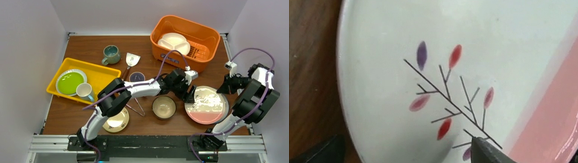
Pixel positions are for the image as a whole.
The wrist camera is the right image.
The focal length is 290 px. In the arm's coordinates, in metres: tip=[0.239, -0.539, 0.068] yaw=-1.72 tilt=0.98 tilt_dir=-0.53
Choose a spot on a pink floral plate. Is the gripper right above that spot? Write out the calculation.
Pink floral plate: at (477, 47)
Spot straight below the gripper: (406, 142)
Offset right in the picture ≈ 0.043 m
Offset up in the picture ≈ 0.052 m
Picture right, in the arm's axes = (cos(yaw), sin(yaw)) = (cos(-1.72), sin(-1.72)) = (-0.149, -0.989)
Picture up, in the arm's axes = (-sin(yaw), cos(yaw)) = (0.989, -0.149)
Move = offset right × picture right + offset up × picture up = 0.043 × (-0.149, -0.989) + 0.052 × (0.989, -0.149) = (0.045, -0.050) m
New position = tip + move = (0.239, -0.539) + (0.045, -0.050) = (0.284, -0.589) m
Length of the move = √(0.045² + (-0.050)²) = 0.067 m
Lined up (within 0.02 m)? 0.067 ≥ 0.02, so no
